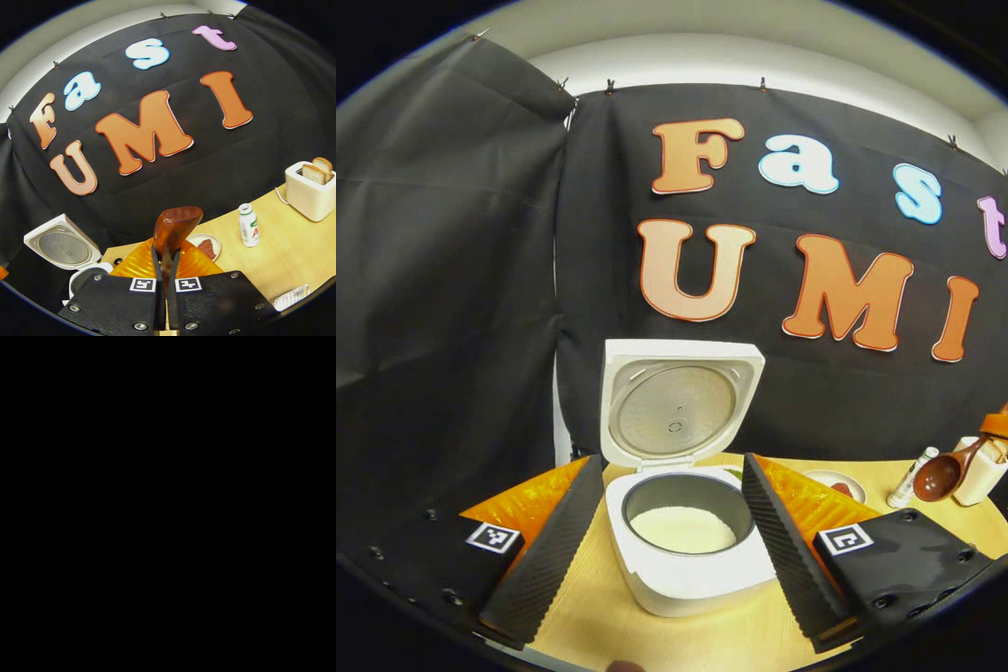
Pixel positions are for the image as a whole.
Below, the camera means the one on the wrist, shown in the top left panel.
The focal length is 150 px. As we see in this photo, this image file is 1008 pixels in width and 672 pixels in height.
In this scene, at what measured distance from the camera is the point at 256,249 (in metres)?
0.351

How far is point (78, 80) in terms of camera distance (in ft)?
1.781

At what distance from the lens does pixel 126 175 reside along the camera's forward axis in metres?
0.689

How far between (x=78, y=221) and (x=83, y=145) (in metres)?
0.638

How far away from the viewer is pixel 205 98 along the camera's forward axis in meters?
0.570

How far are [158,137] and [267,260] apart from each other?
2.155ft

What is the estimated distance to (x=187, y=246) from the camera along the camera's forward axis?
0.374 feet

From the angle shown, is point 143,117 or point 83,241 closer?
point 83,241

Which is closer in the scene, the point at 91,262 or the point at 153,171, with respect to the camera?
the point at 91,262

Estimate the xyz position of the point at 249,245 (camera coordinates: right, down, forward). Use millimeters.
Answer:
(268, 283, 371)

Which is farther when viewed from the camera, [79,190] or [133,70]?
[79,190]

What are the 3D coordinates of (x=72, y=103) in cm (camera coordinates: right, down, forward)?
(-48.3, -38.3, 58.1)

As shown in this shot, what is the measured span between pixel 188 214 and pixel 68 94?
856 millimetres

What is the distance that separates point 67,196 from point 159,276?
36.66 inches

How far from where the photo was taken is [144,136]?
0.625 metres

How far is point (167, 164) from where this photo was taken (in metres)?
0.661

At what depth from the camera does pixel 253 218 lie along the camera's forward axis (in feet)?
1.110
